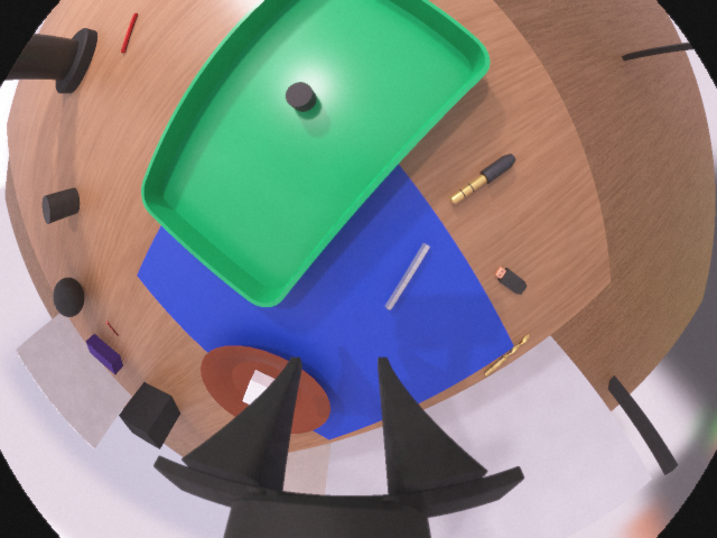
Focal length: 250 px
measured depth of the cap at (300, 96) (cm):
11.9
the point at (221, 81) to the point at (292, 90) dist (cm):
6.5
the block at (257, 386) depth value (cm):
20.5
